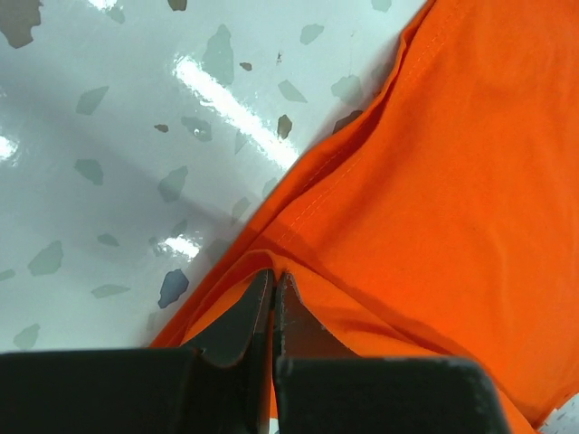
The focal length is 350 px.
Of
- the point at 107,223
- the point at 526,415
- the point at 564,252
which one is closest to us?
the point at 107,223

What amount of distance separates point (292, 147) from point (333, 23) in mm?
56

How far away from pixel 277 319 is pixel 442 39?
16.4cm

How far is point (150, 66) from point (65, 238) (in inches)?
2.96

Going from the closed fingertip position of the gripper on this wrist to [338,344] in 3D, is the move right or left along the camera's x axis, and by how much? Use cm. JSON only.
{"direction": "right", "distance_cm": 1.8}

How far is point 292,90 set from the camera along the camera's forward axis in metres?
0.15

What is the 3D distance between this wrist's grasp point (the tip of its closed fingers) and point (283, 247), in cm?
3.9

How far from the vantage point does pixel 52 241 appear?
13.8 centimetres

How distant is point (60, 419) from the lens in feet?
0.10

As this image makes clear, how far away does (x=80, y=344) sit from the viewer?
159 millimetres

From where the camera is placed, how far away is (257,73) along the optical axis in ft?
0.48

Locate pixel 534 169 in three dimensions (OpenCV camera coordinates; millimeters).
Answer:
(174, -37, 255)

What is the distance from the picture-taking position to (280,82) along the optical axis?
0.15 meters

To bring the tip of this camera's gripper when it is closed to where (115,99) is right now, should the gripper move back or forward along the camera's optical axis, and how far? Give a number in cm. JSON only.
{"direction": "back", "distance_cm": 2.0}

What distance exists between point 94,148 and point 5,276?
0.06 metres

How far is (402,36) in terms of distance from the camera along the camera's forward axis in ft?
0.54

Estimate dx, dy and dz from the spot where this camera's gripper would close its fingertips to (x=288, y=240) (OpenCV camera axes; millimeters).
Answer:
(4, -13, 37)

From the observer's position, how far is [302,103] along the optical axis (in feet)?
0.52

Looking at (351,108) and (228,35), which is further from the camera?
(351,108)

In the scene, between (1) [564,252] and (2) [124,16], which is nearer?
(2) [124,16]

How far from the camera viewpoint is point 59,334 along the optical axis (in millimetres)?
153

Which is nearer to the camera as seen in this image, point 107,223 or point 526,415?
point 107,223

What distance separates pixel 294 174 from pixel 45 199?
0.10 meters

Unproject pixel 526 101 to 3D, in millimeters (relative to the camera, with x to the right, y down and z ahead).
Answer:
(147, -75, 221)

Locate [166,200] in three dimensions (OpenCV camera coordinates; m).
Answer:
(-0.055, -0.008, 0.150)

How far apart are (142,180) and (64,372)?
0.401 ft

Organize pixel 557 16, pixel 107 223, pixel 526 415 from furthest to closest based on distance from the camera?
pixel 526 415 > pixel 557 16 > pixel 107 223
